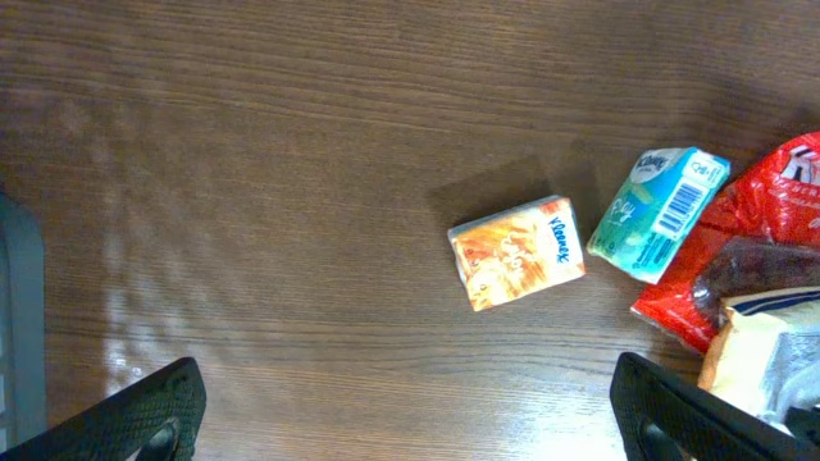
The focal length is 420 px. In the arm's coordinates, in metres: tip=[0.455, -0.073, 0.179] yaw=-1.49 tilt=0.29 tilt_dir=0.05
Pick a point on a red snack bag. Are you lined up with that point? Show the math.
Red snack bag: at (764, 206)
Spot straight below the gripper: (407, 234)
Offset right in the image ≈ 0.217 m
Offset up in the image ≈ 0.025 m
Image right, in the arm's axes = (cos(yaw), sin(yaw)) = (cos(-1.49), sin(-1.49)) = (0.081, -0.997)
Image up, in the arm's axes = (-sin(yaw), cos(yaw)) = (0.997, 0.081)
Move = offset right × image right + offset up × image up = 0.217 × (0.081, -0.997) + 0.025 × (0.997, 0.081) = (0.043, -0.214) m
New position = tip + move = (0.455, -0.073) + (0.043, -0.214) = (0.498, -0.287) m
Length of the move = √(0.043² + (-0.214)²) = 0.218 m
Lined up (within 0.02 m)? 0.218 ≥ 0.02, so no
